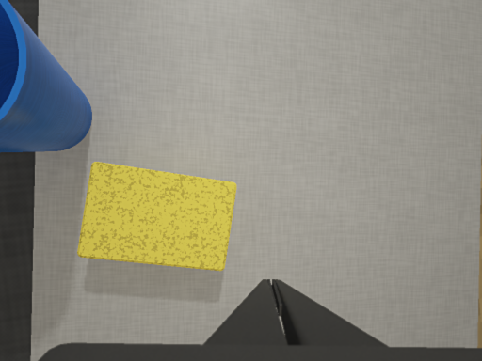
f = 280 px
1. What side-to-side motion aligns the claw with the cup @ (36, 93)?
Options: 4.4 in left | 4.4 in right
4.4 in left
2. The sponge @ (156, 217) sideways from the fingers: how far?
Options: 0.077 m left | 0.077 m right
0.077 m left
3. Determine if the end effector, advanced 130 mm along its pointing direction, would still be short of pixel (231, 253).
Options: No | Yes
No
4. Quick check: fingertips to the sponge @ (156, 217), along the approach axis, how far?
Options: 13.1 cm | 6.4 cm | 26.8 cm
6.4 cm
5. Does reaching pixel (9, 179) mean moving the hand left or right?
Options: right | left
left
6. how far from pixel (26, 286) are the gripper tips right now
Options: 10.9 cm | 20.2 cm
20.2 cm
